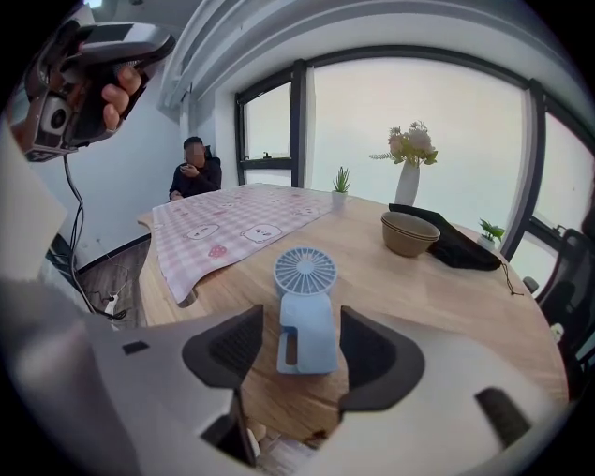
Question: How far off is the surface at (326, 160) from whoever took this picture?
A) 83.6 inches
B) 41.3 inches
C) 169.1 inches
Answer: B) 41.3 inches

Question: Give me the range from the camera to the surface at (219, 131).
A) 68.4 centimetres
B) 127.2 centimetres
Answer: B) 127.2 centimetres

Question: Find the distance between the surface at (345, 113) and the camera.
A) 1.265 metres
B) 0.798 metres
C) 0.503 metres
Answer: B) 0.798 metres

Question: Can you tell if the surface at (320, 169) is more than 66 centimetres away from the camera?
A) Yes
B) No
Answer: A) Yes

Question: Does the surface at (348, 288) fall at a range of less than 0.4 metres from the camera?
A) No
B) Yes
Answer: B) Yes

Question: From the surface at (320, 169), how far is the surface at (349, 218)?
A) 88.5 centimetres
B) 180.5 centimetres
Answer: A) 88.5 centimetres

